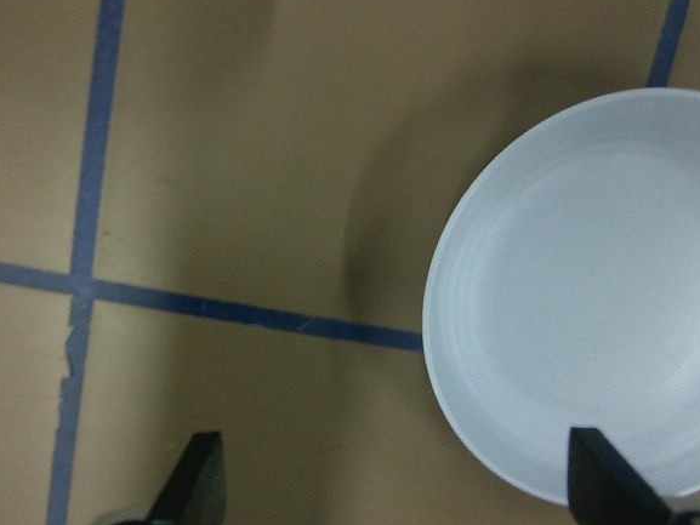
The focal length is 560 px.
Prompt: In your own frame, how far and which ways do you need to move to touch the plate at x=578, y=304?
Response: right by 10.0 cm / up by 1.2 cm / forward by 12.1 cm

